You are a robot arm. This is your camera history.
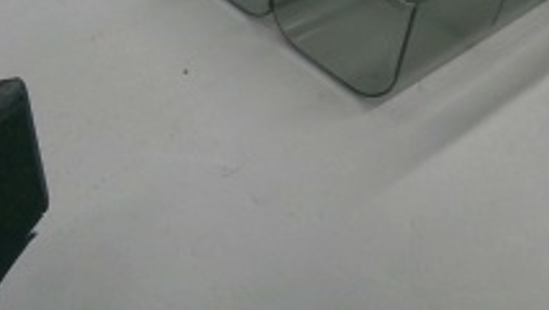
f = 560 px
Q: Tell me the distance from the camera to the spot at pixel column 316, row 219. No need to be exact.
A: ~16 cm
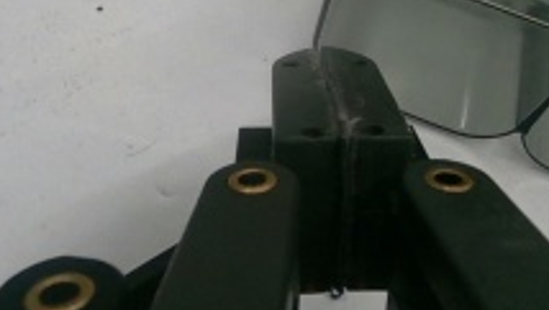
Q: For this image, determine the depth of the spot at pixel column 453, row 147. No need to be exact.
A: ~16 cm
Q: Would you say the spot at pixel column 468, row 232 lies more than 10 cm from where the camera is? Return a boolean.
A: False
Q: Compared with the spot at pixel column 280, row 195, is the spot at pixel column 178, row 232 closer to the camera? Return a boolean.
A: False
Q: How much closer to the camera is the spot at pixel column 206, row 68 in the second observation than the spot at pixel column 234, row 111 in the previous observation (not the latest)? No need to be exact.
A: 3 cm
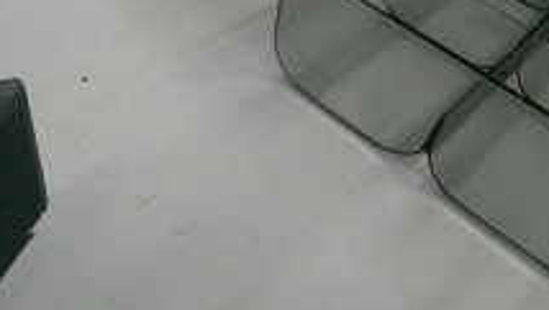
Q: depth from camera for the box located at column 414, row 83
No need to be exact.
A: ~15 cm
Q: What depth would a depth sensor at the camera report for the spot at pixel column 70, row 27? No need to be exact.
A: ~19 cm
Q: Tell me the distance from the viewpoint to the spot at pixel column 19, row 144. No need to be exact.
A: ~8 cm
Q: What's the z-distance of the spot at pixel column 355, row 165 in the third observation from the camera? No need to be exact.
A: ~17 cm
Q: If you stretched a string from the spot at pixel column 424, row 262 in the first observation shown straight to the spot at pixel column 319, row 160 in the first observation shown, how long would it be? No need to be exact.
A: ~5 cm
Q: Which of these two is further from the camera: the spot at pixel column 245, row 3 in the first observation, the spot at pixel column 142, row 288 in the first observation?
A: The spot at pixel column 245, row 3 in the first observation
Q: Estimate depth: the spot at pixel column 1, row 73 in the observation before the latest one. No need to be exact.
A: ~14 cm
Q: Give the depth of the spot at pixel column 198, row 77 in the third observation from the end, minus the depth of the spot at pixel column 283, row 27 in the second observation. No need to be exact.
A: 3 cm
